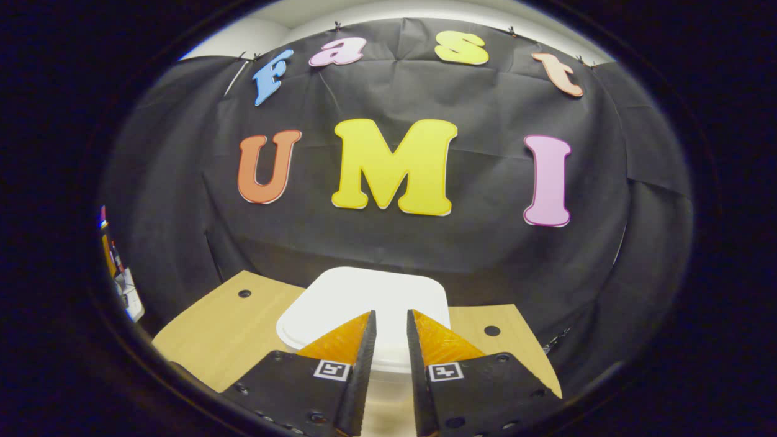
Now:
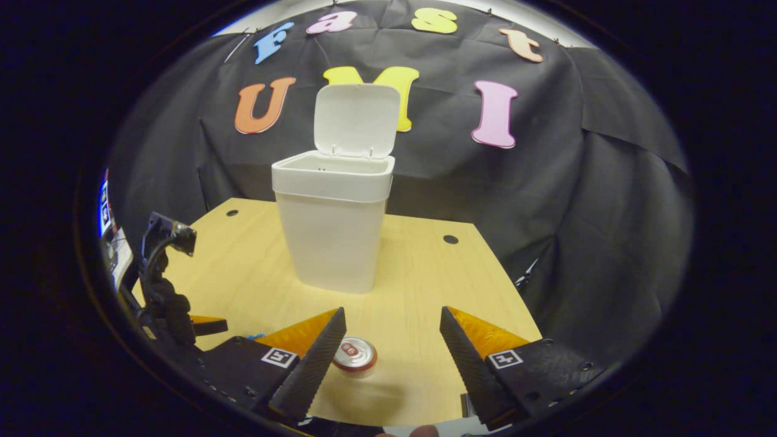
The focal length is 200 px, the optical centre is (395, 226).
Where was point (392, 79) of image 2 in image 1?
[424, 139]
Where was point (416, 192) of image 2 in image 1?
[455, 287]
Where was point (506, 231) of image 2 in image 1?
[548, 307]
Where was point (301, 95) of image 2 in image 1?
[310, 157]
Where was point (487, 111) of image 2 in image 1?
[541, 180]
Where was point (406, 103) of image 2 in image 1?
[444, 175]
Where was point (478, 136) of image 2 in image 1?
[531, 217]
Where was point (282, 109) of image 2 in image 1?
[289, 175]
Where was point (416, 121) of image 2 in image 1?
[456, 201]
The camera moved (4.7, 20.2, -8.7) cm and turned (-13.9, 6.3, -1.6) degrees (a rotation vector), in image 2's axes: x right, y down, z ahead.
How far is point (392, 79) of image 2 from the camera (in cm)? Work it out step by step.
Same point in image 1: (424, 139)
Lens distortion: too large to triangulate
Depth ≈ 50.1 cm
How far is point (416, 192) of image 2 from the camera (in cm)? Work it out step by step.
Same point in image 1: (455, 287)
Lens distortion: too large to triangulate
Depth ≈ 70.5 cm
